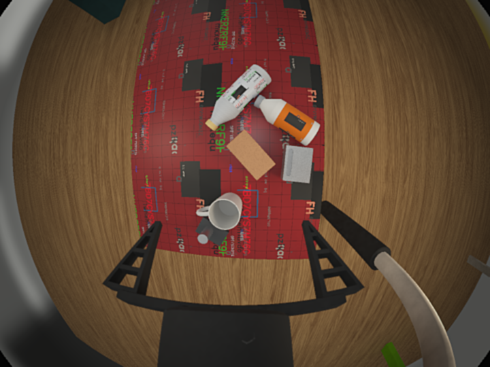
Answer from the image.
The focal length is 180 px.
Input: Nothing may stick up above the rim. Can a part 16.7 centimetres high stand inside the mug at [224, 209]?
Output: No
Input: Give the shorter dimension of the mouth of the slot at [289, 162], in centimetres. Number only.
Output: 1.1
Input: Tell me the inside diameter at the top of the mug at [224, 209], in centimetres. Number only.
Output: 6.7
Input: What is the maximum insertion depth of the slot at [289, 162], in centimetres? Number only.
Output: 0.6
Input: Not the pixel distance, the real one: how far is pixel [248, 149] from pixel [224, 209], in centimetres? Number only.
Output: 17.5
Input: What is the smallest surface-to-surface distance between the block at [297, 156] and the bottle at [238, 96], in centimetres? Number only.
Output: 13.1
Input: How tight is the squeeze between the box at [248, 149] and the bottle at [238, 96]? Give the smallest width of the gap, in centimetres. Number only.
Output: 4.2
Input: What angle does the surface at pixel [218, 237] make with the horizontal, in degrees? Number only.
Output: 0
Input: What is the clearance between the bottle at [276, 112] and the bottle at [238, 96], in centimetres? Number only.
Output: 0.7
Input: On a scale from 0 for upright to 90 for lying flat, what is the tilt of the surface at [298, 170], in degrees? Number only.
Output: 90
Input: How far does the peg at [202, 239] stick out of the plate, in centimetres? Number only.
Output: 5.5
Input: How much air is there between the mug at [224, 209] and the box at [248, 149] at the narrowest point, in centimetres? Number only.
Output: 6.5
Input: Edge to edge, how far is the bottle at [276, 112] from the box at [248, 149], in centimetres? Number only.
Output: 5.3
